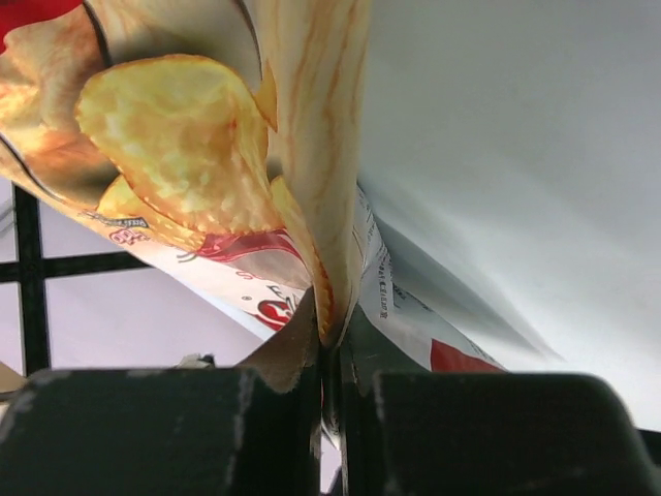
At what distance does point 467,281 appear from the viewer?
0.615 feet

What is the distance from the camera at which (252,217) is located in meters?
0.139

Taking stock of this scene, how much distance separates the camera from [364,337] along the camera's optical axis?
0.098m

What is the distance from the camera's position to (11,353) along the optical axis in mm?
459

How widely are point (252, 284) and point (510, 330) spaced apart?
130mm

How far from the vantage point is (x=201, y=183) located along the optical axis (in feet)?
0.427

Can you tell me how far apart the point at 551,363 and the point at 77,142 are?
0.755 feet

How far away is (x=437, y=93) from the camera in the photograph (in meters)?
0.113

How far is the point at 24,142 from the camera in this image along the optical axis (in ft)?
0.433

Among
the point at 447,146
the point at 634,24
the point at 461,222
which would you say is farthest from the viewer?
the point at 461,222

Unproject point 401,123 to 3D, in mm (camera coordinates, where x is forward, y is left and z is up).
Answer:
(130, -21, 41)

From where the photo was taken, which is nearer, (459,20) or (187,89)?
(459,20)

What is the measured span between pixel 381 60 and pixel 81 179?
0.107 m

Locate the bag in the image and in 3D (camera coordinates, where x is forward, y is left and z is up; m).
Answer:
(177, 135), at (0.122, 0.048, 0.035)

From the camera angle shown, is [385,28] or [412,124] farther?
[412,124]

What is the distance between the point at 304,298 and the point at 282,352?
0.153 feet

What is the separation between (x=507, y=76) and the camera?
3.84 inches

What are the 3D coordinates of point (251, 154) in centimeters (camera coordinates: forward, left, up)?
(12.3, 2.5, 2.9)
